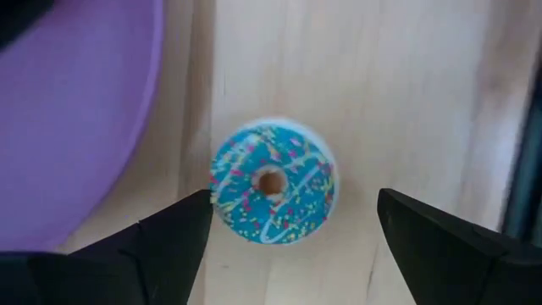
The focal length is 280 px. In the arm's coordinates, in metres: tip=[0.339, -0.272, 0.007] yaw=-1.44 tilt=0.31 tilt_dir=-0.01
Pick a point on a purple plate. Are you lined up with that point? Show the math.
Purple plate: pixel (77, 111)
Going straight down, the gripper lands at: (298, 203)
Error right in the picture ≈ -0.085 m
Error up in the picture ≈ 0.036 m
Picture right, in the arm's axes = (cos(yaw), sin(yaw)) = (cos(-1.44), sin(-1.44)) = (0.130, -0.991)
Picture up, in the arm's axes = (-sin(yaw), cos(yaw)) = (0.991, 0.130)
Move = error right · picture right + error up · picture up = -0.085 · (0.130, -0.991) + 0.036 · (0.991, 0.130) = (0.025, 0.089) m
Goal = tip + move = (0.339, -0.272) + (0.025, 0.089) = (0.364, -0.183) m
Distance to move = √(0.025² + 0.089²) = 0.092 m
Lined up (within 0.02 m)? 0.092 ≥ 0.02, so no
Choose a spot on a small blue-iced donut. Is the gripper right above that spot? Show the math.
Small blue-iced donut: pixel (271, 181)
Going straight down, the gripper lands at: (298, 203)
Error right in the picture ≈ -0.011 m
Error up in the picture ≈ 0.010 m
Picture right, in the arm's axes = (cos(yaw), sin(yaw)) = (cos(-1.44), sin(-1.44)) = (0.130, -0.991)
Picture up, in the arm's axes = (-sin(yaw), cos(yaw)) = (0.991, 0.130)
Move = error right · picture right + error up · picture up = -0.011 · (0.130, -0.991) + 0.010 · (0.991, 0.130) = (0.008, 0.012) m
Goal = tip + move = (0.339, -0.272) + (0.008, 0.012) = (0.347, -0.260) m
Distance to move = √(0.008² + 0.012²) = 0.014 m
Lined up (within 0.02 m)? 0.014 < 0.02, so yes
